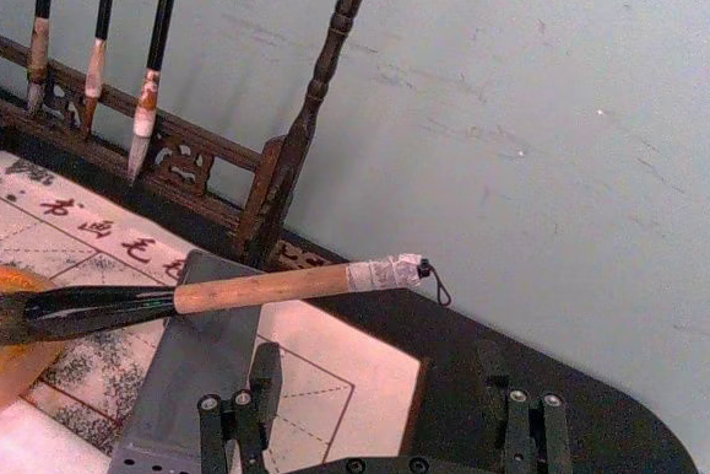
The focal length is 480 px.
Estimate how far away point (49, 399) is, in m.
0.24
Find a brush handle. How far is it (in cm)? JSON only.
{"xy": [391, 271], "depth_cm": 21.0}
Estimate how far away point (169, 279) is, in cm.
34.3
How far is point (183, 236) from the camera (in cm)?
38.7
